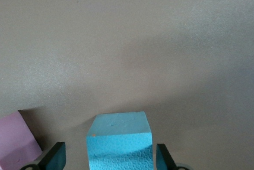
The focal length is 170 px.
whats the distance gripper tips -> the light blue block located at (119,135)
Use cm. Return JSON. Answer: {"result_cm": 2.9}
